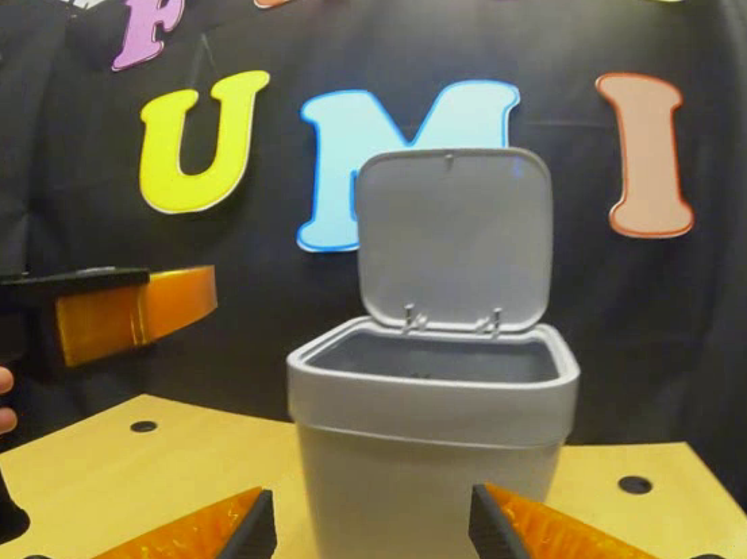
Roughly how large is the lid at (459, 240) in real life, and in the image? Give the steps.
Actual size ≈ 18.8 cm
Endpoints: (359, 240), (551, 240)
Apparent size = 551 - 359 = 192 px
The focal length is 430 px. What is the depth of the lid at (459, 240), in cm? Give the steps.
Depth = focal length * actual size / apparent size = 430 * 18.8 / 192 = 42.1 cm
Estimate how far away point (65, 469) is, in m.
0.532
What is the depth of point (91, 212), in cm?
77.3
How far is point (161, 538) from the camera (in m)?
0.097
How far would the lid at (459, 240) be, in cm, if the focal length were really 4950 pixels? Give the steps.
Depth = focal length * actual size / apparent size = 4950 * 18.8 / 192 = 484.7 cm
